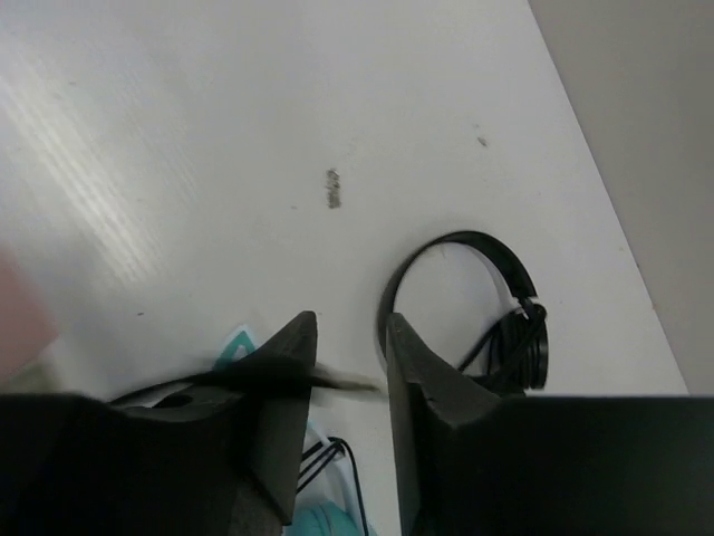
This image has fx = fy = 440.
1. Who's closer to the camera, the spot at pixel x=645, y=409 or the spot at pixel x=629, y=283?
the spot at pixel x=645, y=409
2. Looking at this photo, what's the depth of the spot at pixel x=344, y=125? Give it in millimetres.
350mm
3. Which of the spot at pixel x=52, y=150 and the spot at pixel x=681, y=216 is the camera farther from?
the spot at pixel x=681, y=216
